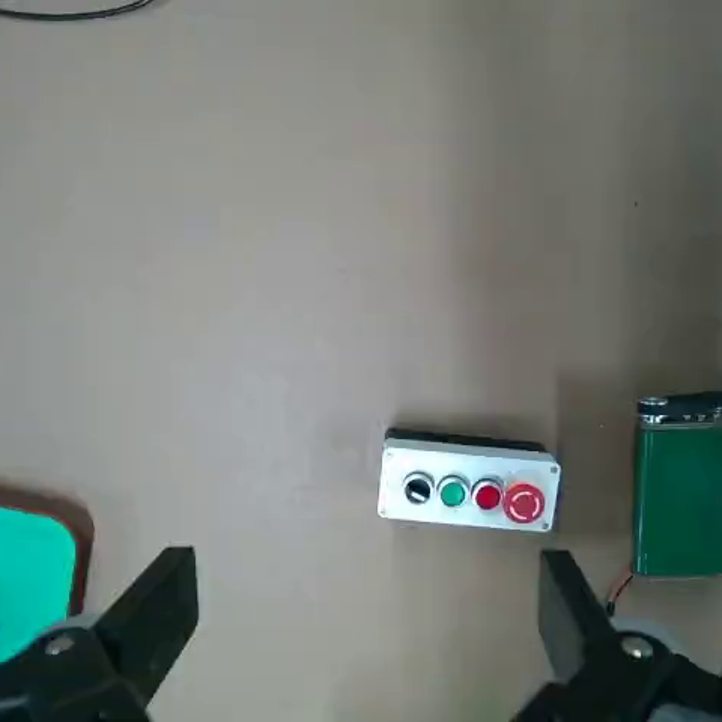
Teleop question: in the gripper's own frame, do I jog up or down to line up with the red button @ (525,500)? For pointing at the red button @ (525,500), the required vertical shift in the gripper's frame is down.
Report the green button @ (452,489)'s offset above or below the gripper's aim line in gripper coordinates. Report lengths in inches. In the gripper frame, the vertical correction needed to align with the green button @ (452,489) is 4.4 in down.
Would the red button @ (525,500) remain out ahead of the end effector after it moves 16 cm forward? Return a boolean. true
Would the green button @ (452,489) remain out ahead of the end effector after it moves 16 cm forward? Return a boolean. true
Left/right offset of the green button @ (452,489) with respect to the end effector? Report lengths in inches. The side offset from the fingertips to the green button @ (452,489) works out to 1.9 in right.
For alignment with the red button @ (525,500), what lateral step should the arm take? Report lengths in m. The left/right displacement of the red button @ (525,500) relative to the tool tip is 0.116 m right.
